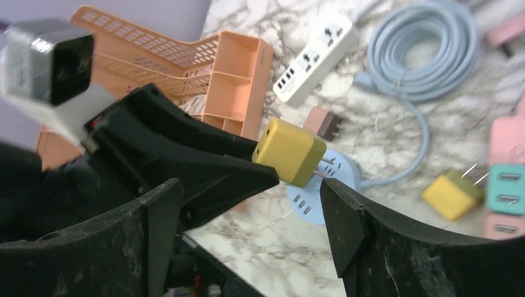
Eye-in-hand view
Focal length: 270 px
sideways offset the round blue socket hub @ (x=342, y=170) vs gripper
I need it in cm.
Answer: right 11.2cm
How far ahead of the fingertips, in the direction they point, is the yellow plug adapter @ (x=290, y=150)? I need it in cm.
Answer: 4.3cm
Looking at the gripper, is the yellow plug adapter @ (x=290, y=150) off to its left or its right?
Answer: right
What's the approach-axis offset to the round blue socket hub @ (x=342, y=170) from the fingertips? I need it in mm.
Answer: 125mm
